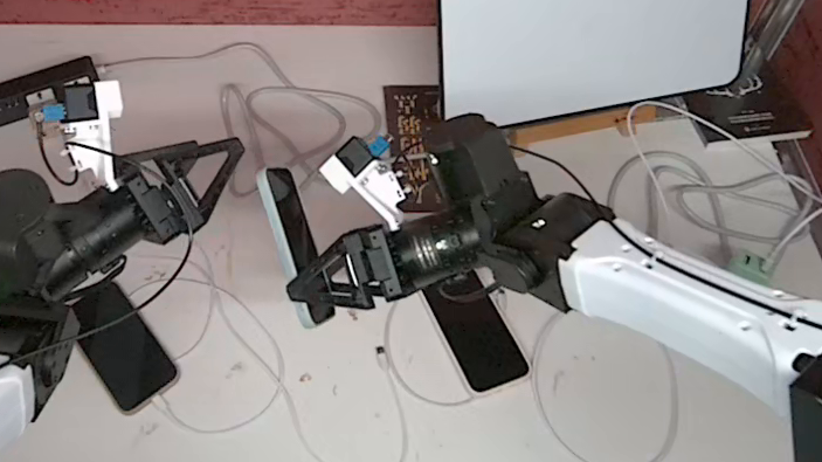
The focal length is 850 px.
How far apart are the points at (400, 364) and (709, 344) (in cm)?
44.5
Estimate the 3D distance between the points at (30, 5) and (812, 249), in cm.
108.2
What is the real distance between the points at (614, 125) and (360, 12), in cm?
38.7
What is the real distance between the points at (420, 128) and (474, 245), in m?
0.425
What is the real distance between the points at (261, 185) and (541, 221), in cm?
24.9
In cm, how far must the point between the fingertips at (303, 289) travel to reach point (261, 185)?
10.5
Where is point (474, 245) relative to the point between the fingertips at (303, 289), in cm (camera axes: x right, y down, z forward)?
14.4, -5.1, -6.9
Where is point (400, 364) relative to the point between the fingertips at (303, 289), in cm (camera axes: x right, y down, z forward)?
10.4, 11.2, 15.2
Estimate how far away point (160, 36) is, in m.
1.243
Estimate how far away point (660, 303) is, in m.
0.553
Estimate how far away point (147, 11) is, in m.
1.235
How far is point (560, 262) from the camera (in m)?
0.611
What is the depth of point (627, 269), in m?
0.578
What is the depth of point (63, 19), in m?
1.247
